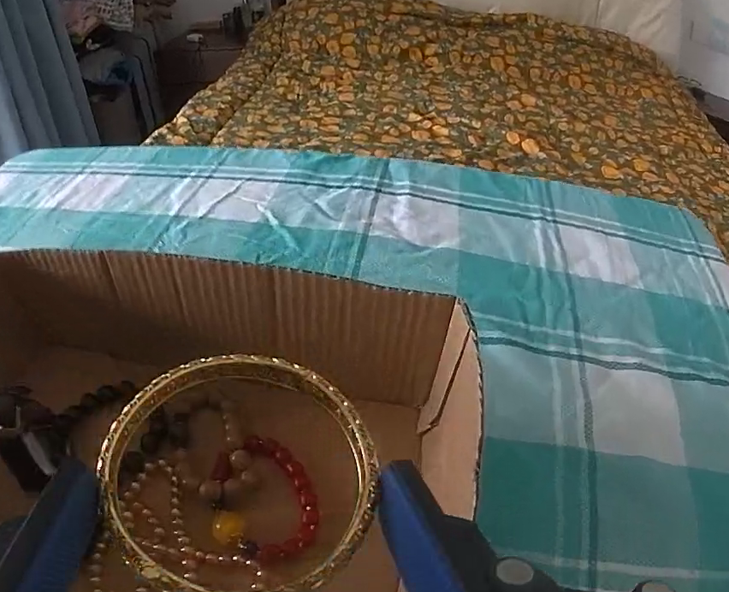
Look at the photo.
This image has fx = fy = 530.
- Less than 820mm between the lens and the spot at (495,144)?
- nope
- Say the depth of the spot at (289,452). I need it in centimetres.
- 27.8cm
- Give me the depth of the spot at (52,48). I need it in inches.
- 55.8in
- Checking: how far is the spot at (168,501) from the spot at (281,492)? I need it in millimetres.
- 62mm
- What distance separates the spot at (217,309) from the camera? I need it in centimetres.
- 28.1cm
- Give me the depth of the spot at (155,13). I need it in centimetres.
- 193.5cm
